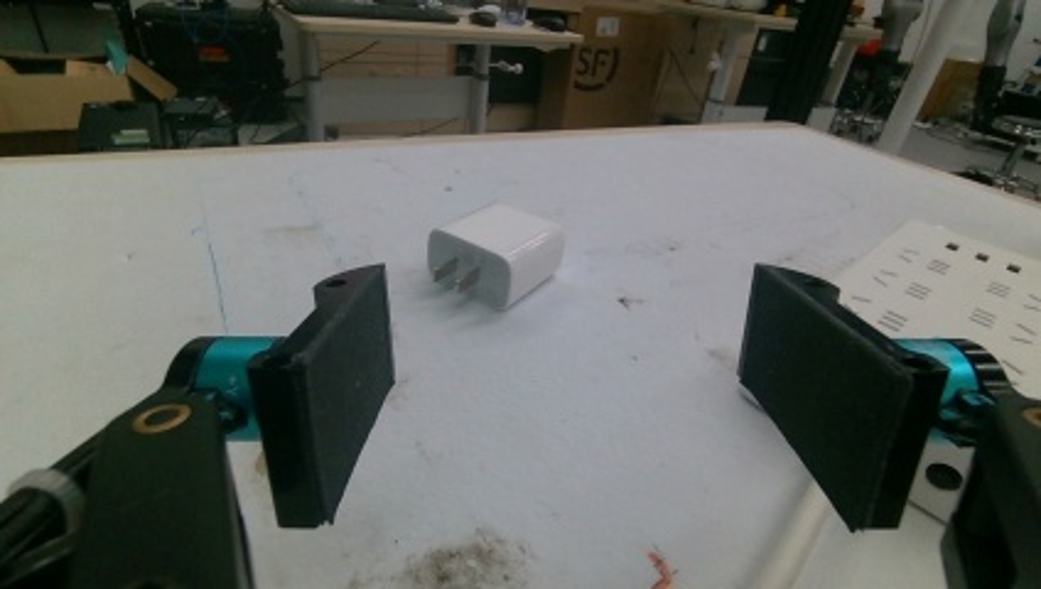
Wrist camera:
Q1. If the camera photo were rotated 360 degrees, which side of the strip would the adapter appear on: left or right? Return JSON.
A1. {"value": "left"}

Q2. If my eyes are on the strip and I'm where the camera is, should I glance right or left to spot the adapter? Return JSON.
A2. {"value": "left"}

